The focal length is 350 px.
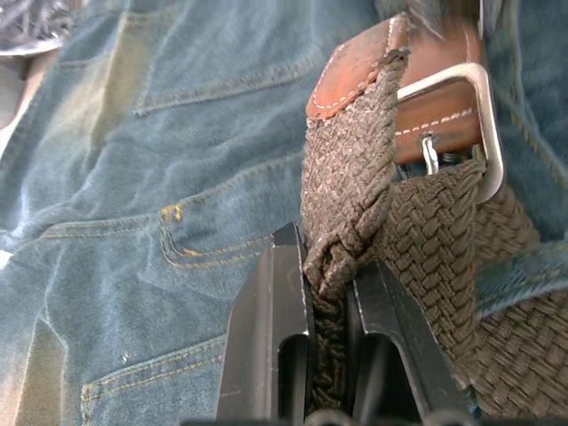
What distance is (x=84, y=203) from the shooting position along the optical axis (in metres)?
0.254

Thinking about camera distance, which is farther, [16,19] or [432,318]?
[16,19]

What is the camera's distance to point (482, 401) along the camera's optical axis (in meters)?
0.086

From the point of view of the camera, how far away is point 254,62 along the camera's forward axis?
0.218 meters

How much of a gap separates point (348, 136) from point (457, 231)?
1.55 inches

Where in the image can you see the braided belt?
(356, 204)

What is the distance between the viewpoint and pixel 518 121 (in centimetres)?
12.0

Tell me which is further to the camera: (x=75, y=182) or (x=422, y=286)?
(x=75, y=182)

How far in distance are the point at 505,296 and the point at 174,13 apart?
0.312 m

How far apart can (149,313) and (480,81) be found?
18.3cm

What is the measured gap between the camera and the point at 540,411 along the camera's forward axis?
8.2cm

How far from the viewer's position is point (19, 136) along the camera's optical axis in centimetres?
35.0

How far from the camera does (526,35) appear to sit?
4.95 inches

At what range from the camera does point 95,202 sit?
0.813 ft

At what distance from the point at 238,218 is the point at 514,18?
0.460 feet

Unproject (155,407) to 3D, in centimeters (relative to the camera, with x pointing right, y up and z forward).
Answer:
(-6.1, -9.4, 16.5)

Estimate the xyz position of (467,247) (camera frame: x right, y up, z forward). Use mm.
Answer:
(47, -9, 89)
